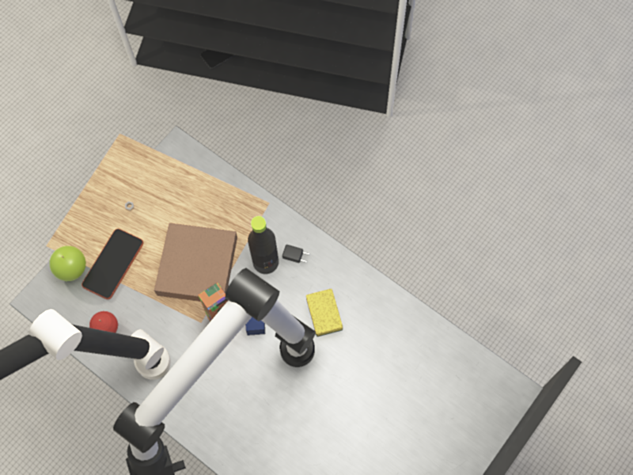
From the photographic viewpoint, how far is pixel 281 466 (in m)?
1.928

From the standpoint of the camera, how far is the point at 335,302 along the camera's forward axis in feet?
6.665

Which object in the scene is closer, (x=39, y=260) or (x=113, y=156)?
(x=113, y=156)

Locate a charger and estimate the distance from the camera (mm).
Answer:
(293, 253), 2083 mm

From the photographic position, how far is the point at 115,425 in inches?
59.80

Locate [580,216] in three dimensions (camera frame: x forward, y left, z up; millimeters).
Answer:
(2943, -842, 67)

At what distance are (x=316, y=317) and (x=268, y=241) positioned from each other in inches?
8.18

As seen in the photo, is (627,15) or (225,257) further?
(627,15)

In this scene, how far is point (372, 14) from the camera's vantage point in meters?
2.781

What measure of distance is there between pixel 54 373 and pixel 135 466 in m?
1.295

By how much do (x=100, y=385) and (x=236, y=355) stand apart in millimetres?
901

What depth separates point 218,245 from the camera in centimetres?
207.1

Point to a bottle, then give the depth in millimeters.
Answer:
(263, 247), 1945 millimeters

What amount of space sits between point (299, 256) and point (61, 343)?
2.378ft

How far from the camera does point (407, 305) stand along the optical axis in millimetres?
2054

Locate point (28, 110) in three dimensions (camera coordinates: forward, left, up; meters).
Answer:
(3.114, 0.974, 0.429)

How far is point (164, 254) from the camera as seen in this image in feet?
6.773

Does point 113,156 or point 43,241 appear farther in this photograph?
point 43,241

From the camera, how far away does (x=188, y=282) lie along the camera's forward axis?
2.039 m
